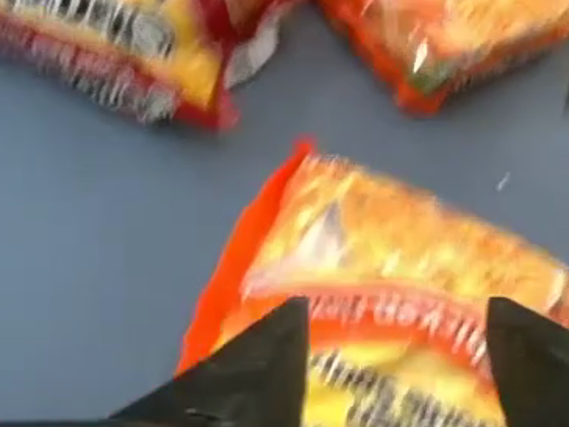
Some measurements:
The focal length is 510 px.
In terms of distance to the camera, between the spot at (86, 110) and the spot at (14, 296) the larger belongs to the spot at (86, 110).
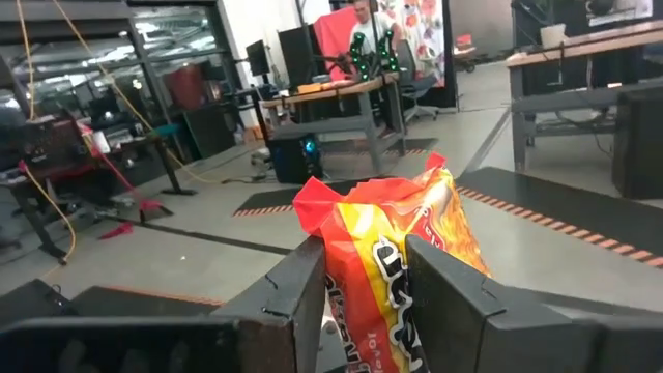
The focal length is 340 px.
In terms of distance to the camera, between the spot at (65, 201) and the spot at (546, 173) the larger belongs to the spot at (65, 201).
